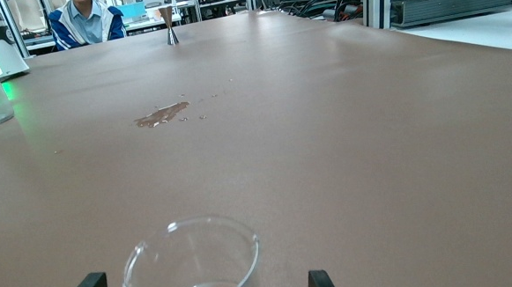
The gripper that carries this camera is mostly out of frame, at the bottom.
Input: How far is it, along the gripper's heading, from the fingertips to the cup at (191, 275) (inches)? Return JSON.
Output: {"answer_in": 1.2}
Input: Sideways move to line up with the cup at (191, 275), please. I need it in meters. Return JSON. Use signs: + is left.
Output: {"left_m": 0.012}
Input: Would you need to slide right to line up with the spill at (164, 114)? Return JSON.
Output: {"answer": false}
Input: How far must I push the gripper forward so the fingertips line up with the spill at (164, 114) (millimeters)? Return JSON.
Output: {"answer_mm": 319}
